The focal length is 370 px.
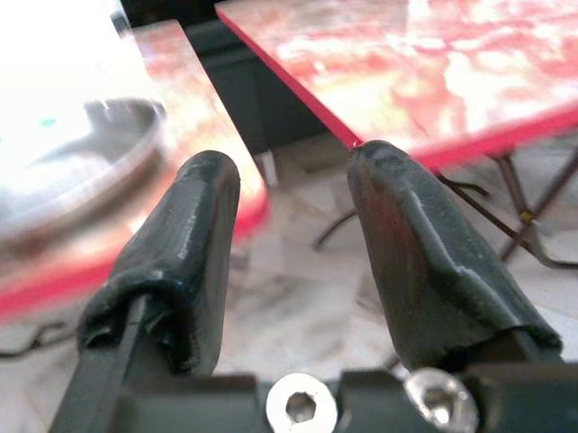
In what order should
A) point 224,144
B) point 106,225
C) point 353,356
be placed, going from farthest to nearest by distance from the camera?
point 353,356, point 224,144, point 106,225

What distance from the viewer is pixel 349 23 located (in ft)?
1.658

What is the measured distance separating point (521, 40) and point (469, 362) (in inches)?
15.37

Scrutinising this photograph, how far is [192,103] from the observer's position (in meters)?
0.371

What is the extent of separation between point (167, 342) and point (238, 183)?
0.141 feet

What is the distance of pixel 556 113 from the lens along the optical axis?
247 mm

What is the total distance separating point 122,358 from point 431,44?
0.415m

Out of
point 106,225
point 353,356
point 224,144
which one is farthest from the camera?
point 353,356

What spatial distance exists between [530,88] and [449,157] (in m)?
0.097

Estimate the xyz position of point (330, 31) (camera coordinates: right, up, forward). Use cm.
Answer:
(5.6, 24.4, 49.1)

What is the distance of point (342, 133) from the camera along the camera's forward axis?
0.918ft

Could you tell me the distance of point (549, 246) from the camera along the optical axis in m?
0.857

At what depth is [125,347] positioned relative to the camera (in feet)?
0.202

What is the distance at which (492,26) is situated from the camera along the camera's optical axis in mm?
393

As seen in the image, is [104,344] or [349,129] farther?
[349,129]

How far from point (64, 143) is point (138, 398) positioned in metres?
0.305

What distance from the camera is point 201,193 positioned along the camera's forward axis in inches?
2.76

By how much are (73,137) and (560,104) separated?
36.8 cm

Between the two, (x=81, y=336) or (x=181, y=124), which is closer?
(x=81, y=336)

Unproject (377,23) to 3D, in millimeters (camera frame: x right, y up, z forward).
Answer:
(117, 251, 484)

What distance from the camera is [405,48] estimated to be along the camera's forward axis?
0.384 metres

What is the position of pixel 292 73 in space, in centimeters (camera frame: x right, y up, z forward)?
(0.3, 14.4, 37.9)

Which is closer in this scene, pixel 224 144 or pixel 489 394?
pixel 489 394
